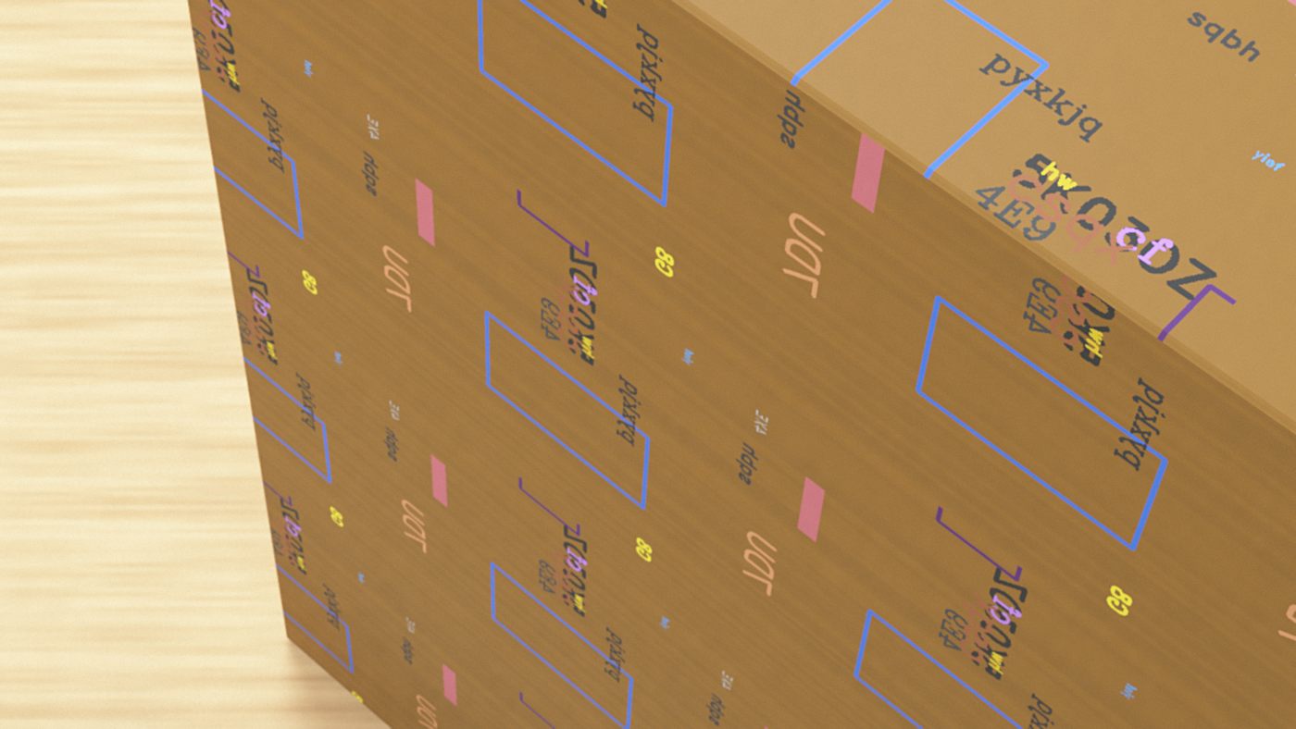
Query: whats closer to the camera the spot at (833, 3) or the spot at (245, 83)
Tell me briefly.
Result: I'd say the spot at (833, 3).
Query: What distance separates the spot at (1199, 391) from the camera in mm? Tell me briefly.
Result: Looks like 291 millimetres.
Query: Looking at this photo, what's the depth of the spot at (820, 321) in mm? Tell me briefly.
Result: Estimated at 339 millimetres.
